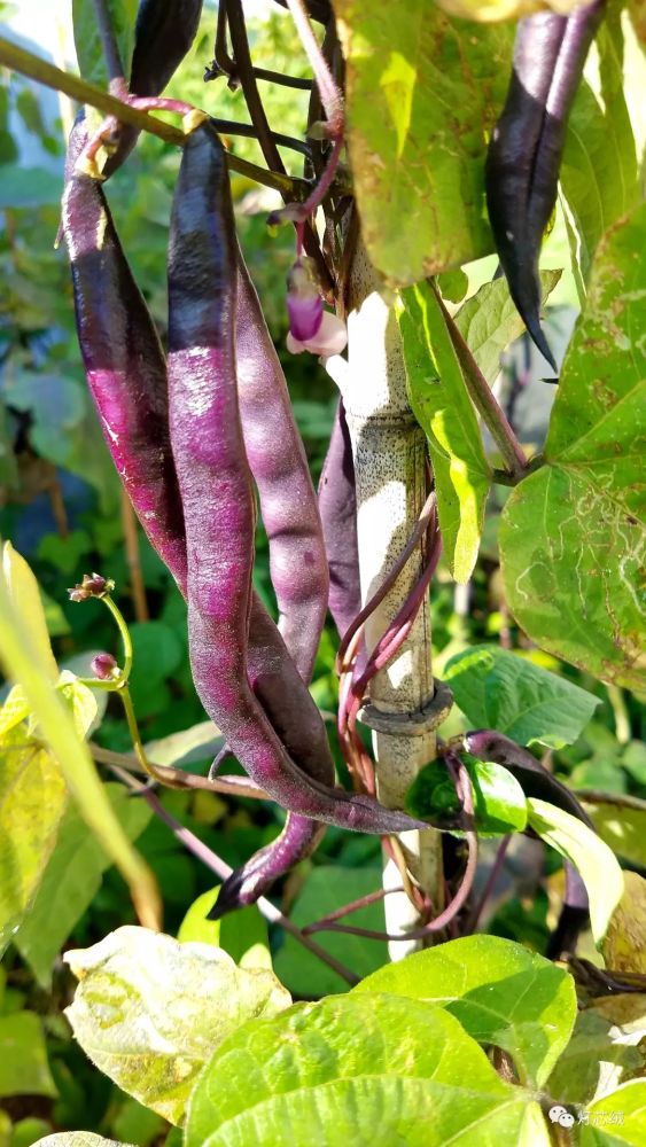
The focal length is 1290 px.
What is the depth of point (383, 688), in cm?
32.3
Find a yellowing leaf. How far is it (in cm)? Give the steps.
Location: (162, 1012)
Endpoints: (70, 1021), (288, 996)
Span in pixels = √((288 − 70)² + (1021 − 996)²) = 219 px
Physical span ≈ 5.0 cm
Depth = focal length × physical span / span in pixels = 1290 × 5.0 / 219 = 29.5 cm
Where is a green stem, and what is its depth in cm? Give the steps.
Location: (139, 741)
Endpoints: (119, 686), (166, 787)
Span in pixels = √((166 − 119)² + (787 − 686)²) = 111 px
Physical span ≈ 2.7 cm
Depth = focal length × physical span / span in pixels = 1290 × 2.7 / 111 = 31.4 cm
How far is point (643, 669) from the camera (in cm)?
25.3
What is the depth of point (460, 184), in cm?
22.4
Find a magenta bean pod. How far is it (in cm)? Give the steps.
Location: (226, 491)
Endpoints: (192, 135), (278, 801)
Span in pixels = √((278 − 192)² + (801 − 135)²) = 672 px
Physical span ≈ 12.0 cm
Depth = focal length × physical span / span in pixels = 1290 × 12.0 / 672 = 23.0 cm
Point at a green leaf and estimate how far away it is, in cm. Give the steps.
Location: (445, 426)
Endpoints: (418, 286), (468, 577)
Span in pixels = √((468 − 418)² + (577 − 286)²) = 295 px
Physical span ≈ 5.9 cm
Depth = focal length × physical span / span in pixels = 1290 × 5.9 / 295 = 25.8 cm
